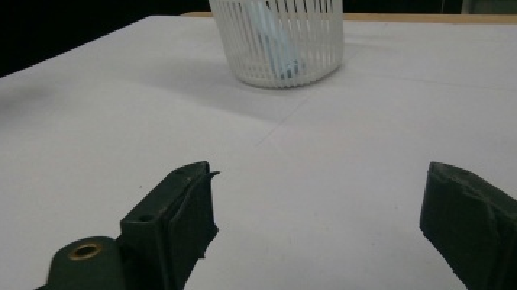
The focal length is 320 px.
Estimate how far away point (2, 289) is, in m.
0.176
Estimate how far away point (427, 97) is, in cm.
25.9
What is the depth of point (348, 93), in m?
0.282
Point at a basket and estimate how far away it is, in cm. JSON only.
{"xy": [278, 44], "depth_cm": 27.8}
